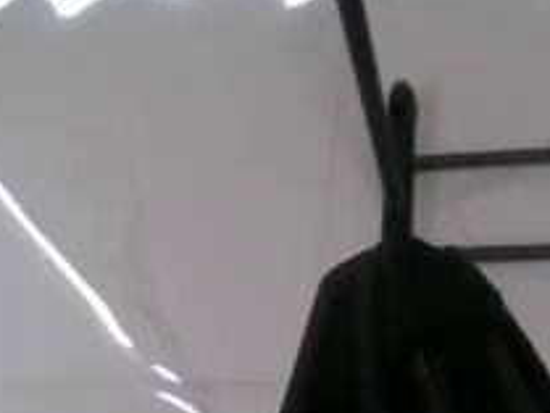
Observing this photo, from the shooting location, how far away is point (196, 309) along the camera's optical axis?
105.8 cm

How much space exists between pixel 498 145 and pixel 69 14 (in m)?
0.71

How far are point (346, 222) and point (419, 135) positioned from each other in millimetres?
163

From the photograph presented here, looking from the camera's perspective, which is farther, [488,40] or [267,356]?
[488,40]

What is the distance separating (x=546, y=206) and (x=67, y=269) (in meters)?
0.61

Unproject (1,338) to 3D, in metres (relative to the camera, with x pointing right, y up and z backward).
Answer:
(-0.346, -0.169, -1.092)

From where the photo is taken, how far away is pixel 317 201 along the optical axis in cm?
111.2

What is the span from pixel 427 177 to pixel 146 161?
387 millimetres

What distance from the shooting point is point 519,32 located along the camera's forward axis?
119.7cm

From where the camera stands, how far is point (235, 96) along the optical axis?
1.24m

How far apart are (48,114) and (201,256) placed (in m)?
0.37

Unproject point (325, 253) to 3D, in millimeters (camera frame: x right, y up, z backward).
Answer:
(62, -61, -1063)

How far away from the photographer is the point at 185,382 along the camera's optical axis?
100.5 cm

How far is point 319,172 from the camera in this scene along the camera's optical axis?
1135mm

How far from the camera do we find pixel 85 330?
1074 millimetres

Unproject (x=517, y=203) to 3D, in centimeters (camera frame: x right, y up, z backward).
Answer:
(29.7, 0.1, -105.1)

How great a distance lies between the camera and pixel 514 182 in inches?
42.08

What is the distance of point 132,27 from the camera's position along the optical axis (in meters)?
1.36

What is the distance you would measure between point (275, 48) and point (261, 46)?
2.1 centimetres
